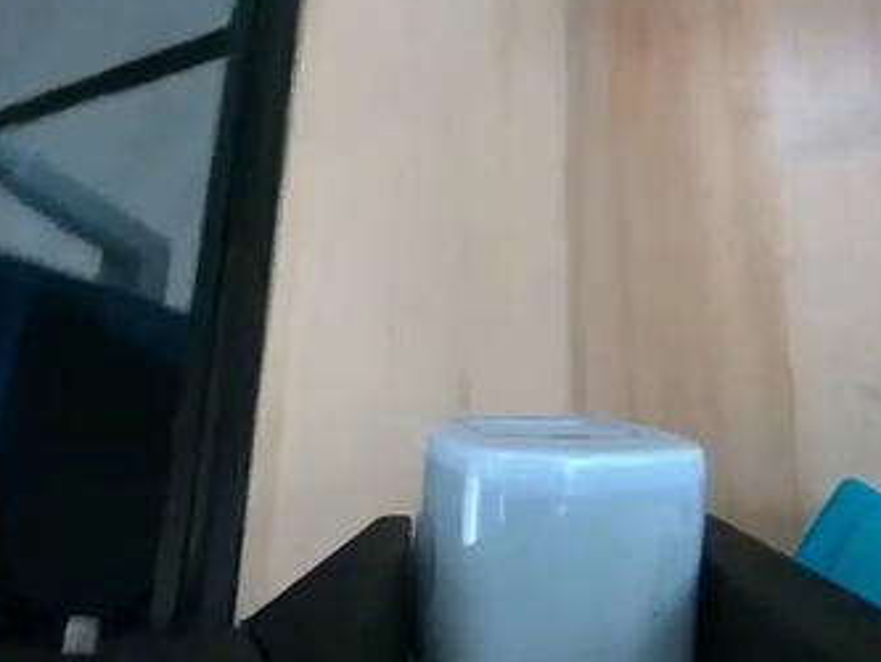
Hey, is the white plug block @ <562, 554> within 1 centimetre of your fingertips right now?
no
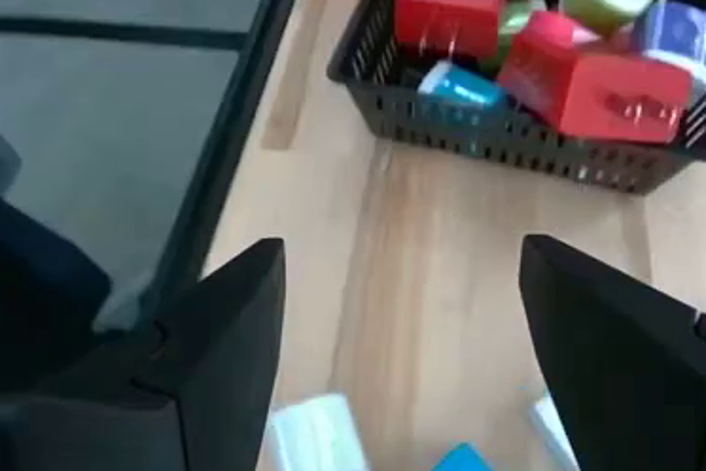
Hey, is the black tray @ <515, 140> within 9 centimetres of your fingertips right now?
no
